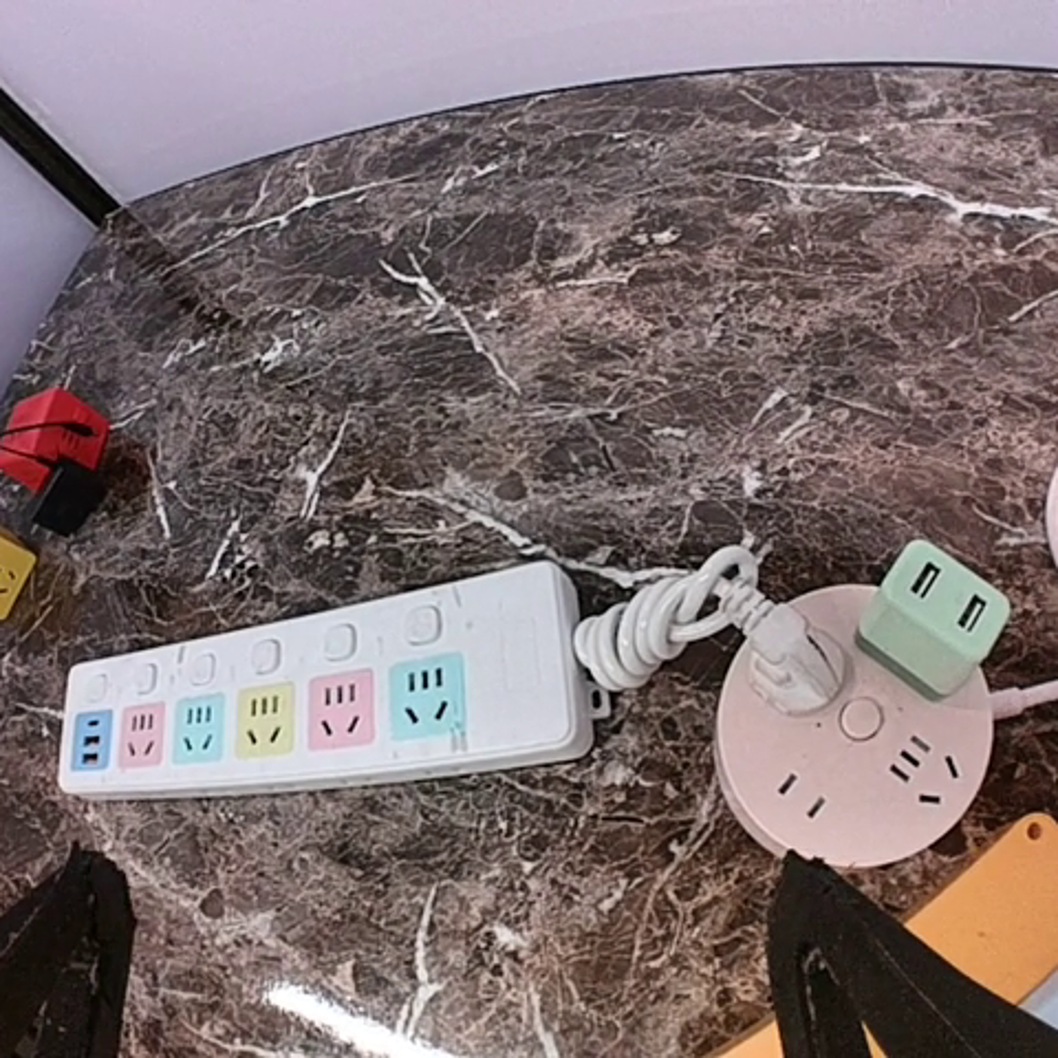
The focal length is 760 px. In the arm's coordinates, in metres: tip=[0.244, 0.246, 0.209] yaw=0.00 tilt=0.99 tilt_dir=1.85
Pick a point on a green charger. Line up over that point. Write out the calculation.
Green charger: pixel (933, 622)
Spot straight below the gripper: (678, 895)
Error right in the image: about 0.096 m
Error up in the image: about 0.067 m
Image right, in the arm's axes = (cos(yaw), sin(yaw)) = (cos(0.00), sin(0.00)) = (1.000, 0.000)
Image up, in the arm's axes = (-sin(yaw), cos(yaw)) = (0.000, 1.000)
Move = error right * image right + error up * image up = 0.096 * (1.000, 0.000) + 0.067 * (0.000, 1.000) = (0.096, 0.067) m
Goal = tip + move = (0.244, 0.246) + (0.096, 0.067) = (0.340, 0.313) m
Distance to move = sqrt(0.096^2 + 0.067^2) = 0.117 m
Already lined up (within 0.02 m)? 0.117 >= 0.02, so no
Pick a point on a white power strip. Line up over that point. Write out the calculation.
White power strip: pixel (457, 677)
Spot straight below the gripper: (678, 895)
Error right in the image: about -0.076 m
Error up in the image: about 0.090 m
Image right, in the arm's axes = (cos(yaw), sin(yaw)) = (cos(0.00), sin(0.00)) = (1.000, 0.000)
Image up, in the arm's axes = (-sin(yaw), cos(yaw)) = (0.000, 1.000)
Move = error right * image right + error up * image up = -0.076 * (1.000, 0.000) + 0.090 * (0.000, 1.000) = (-0.076, 0.090) m
Goal = tip + move = (0.244, 0.246) + (-0.076, 0.090) = (0.168, 0.336) m
Distance to move = sqrt((-0.076)^2 + 0.090^2) = 0.118 m
Already lined up (within 0.02 m)? 0.118 >= 0.02, so no
